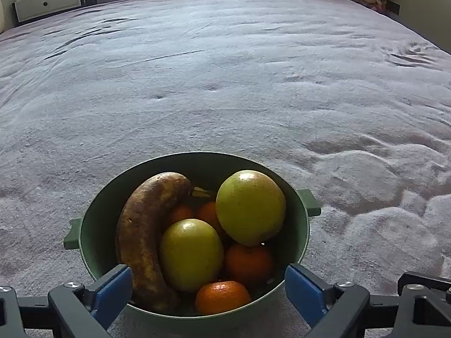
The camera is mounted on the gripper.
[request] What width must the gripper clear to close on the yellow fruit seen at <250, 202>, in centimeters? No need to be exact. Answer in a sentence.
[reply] Edge to edge, the yellow fruit seen at <250, 202> spans 6 centimeters.
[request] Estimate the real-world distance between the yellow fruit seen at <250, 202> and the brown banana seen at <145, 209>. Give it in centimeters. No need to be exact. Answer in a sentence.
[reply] Measured point to point, the yellow fruit seen at <250, 202> and the brown banana seen at <145, 209> are 9 centimeters apart.
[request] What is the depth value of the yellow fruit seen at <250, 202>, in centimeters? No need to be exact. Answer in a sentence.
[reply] The yellow fruit seen at <250, 202> lies at roughly 28 centimeters from the camera.
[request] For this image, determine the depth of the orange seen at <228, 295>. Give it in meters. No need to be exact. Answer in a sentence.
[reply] The camera sees the orange seen at <228, 295> at a depth of 0.25 meters.
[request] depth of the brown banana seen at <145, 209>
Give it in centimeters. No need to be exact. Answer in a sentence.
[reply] Seen from the camera, the brown banana seen at <145, 209> lies at a depth of 28 centimeters.
